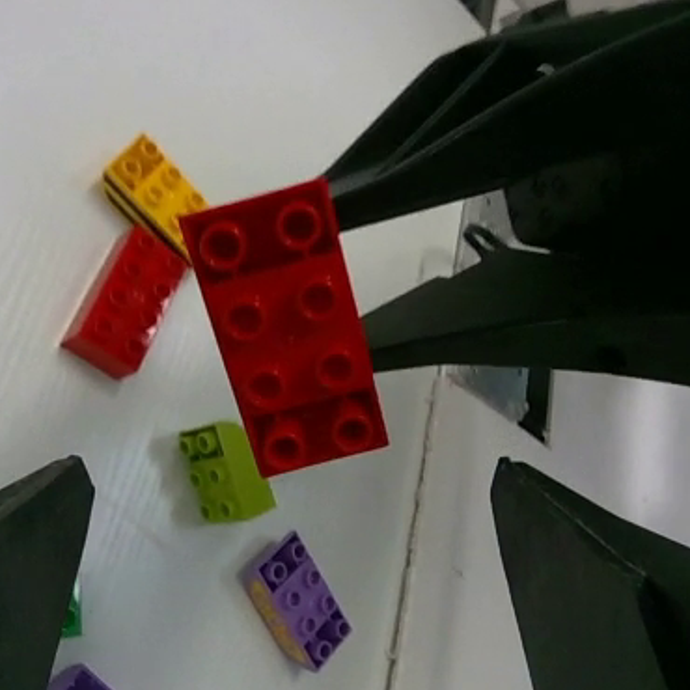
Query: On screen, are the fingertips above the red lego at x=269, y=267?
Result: No.
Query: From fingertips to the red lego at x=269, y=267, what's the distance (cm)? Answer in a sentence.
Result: From the fingertips, the distance to the red lego at x=269, y=267 comes to 4.4 cm.
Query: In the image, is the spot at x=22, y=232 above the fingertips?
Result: Yes.
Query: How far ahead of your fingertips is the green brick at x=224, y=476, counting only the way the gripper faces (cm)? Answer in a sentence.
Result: Counting only the direction the gripper points, the green brick at x=224, y=476 is ahead of the jaw tips by 10.1 cm.
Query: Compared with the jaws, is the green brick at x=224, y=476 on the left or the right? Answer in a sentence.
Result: Relative to my fingers, the green brick at x=224, y=476 is on my left.
